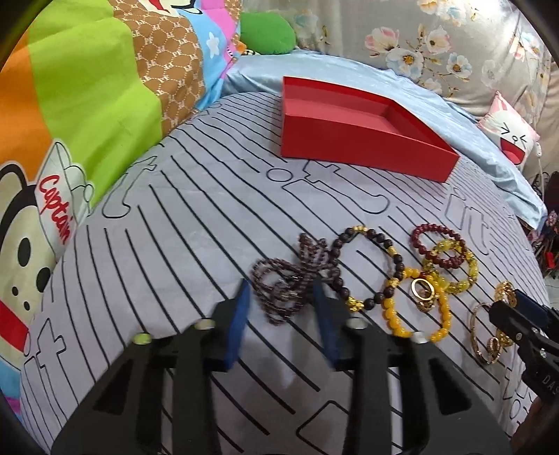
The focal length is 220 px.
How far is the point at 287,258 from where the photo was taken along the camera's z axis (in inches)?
5.70

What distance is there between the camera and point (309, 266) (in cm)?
14.0

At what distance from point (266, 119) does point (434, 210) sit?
260 mm

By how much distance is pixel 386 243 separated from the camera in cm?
15.1

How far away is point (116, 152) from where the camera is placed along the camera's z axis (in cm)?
18.1

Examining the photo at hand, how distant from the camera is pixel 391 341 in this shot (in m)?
0.069

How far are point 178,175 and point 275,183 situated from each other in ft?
0.314

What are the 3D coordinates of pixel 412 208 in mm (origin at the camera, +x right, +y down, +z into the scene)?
(138, -20, 192)

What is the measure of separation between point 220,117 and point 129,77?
156mm

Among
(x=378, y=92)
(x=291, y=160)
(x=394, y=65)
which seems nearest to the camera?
(x=291, y=160)

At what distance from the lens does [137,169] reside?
191mm

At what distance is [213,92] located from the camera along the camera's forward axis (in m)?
0.374

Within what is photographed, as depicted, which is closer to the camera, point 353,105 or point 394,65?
point 353,105

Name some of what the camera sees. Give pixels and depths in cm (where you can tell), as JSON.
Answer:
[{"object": "cartoon monkey quilt", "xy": [70, 105]}, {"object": "dark bead bracelet", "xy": [370, 266]}, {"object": "tangled purple bead strand", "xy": [287, 280]}, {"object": "grey striped bedspread", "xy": [175, 224], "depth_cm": 15.2}]

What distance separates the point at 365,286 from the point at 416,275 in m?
0.048

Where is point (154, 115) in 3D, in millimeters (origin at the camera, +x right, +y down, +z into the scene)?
(-160, -145, 216)

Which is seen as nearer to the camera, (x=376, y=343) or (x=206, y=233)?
(x=376, y=343)

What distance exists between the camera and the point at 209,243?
145 mm
